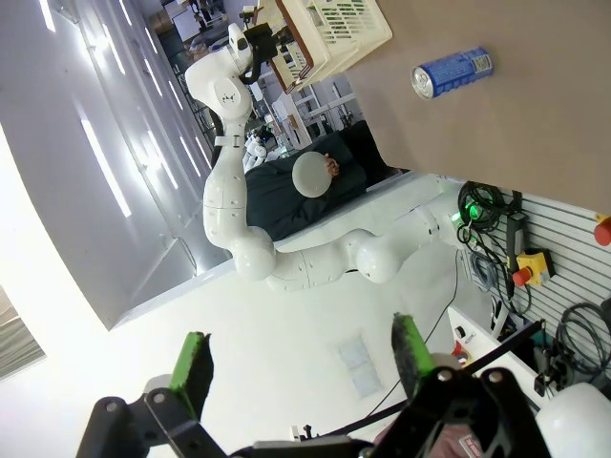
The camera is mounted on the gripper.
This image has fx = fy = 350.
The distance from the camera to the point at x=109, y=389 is 180 cm.
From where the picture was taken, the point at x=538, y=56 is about 33 cm away.
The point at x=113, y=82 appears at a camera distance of 395 cm.
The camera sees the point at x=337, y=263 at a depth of 97 cm.
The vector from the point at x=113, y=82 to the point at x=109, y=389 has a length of 409 cm.
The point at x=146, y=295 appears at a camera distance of 259 cm.
